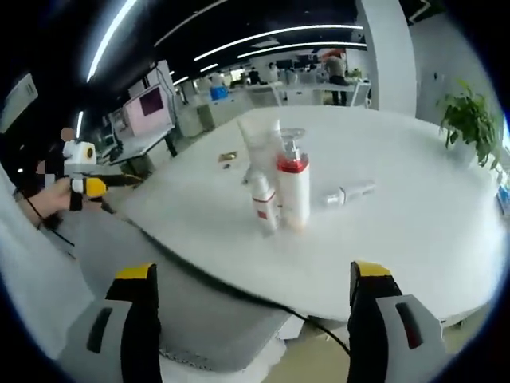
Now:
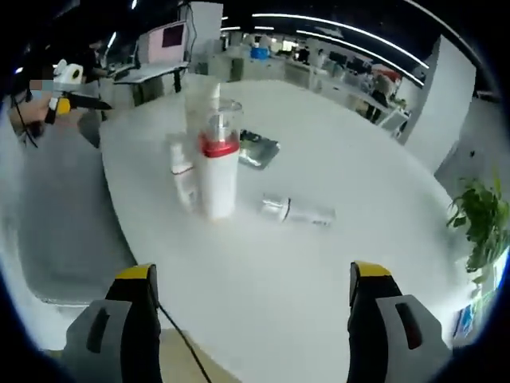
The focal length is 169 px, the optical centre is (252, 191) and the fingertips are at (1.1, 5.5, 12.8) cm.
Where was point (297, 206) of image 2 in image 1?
[349, 188]
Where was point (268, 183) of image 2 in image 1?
[319, 184]
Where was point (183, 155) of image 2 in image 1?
[267, 183]
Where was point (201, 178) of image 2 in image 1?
[285, 196]
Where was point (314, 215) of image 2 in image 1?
[361, 188]
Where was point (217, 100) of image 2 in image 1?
[279, 131]
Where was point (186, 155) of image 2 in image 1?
[269, 182]
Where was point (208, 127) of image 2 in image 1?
[285, 152]
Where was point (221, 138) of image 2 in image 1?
[298, 157]
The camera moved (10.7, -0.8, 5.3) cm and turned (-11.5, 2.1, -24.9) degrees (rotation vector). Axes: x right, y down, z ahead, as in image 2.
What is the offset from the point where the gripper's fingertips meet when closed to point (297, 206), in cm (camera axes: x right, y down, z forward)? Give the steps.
Same point in image 1: (349, 188)
Lens distortion: too large to triangulate
Depth ~ 24.7 cm
Right of the camera ~ 6.8 cm
Down from the camera ~ 2.2 cm
Offset = (right, down, depth) - fingertips = (6.8, 2.2, 24.7) - (1.1, 5.5, 12.8) = (5.7, -3.3, 11.9) cm
Between the fingers? no
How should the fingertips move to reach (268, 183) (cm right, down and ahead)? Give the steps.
Same point in image 1: (319, 184)
Lens distortion: too large to triangulate
Depth ~ 31.2 cm
Right of the camera = (x - centre x) * depth / focal length = (268 - 252) * 31.2 / 169 = 3.0 cm
Down from the camera = (y - centre y) * depth / focal length = (183 - 191) * 31.2 / 169 = -1.5 cm
Offset = (right, down, depth) - fingertips = (3.0, -1.5, 31.2) - (1.1, 5.5, 12.8) = (1.9, -7.0, 18.4) cm
Between the fingers? no
